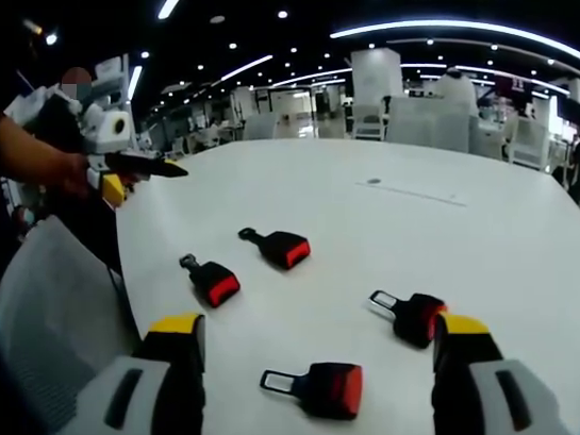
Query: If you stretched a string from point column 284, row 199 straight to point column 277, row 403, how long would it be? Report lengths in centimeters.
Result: 44.7cm
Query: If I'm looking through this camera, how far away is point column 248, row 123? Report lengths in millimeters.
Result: 1849mm
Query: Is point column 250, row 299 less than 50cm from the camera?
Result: yes
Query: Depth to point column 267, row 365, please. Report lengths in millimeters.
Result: 185mm
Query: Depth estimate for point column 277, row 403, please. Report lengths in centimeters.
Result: 14.7cm
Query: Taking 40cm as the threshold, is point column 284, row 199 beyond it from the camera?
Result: yes
